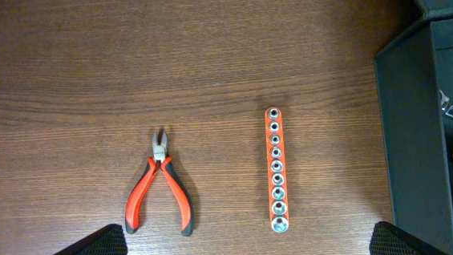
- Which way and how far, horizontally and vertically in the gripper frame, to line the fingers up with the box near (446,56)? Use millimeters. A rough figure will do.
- Right by 193 millimeters, up by 39 millimeters
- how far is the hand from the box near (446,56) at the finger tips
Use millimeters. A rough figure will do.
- Roughly 277 millimeters
